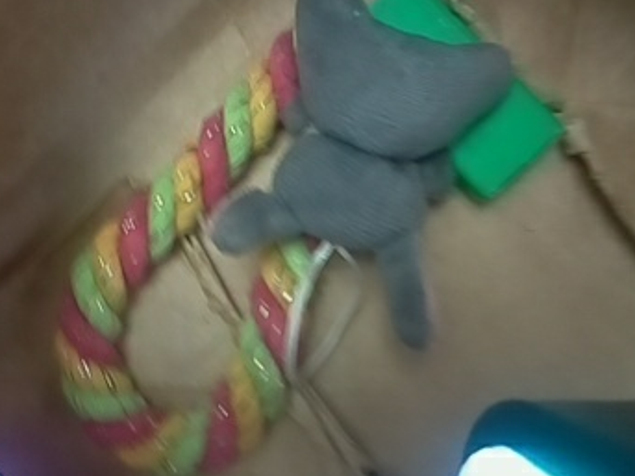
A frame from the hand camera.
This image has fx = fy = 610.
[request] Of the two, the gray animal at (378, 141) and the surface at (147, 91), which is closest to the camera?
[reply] The nearer one is the gray animal at (378, 141).
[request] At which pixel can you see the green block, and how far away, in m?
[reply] (489, 126), 0.171 m
